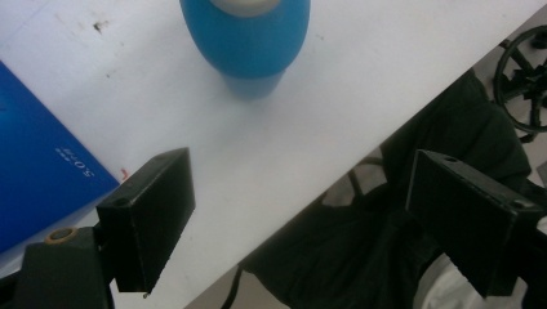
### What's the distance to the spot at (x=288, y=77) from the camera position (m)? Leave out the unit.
0.272

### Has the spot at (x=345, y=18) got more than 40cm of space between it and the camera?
No.

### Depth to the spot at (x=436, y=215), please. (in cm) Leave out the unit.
8.8

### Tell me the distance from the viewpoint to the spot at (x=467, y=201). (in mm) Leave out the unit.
75

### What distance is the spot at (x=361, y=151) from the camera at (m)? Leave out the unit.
0.292

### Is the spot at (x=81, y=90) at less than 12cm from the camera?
No.

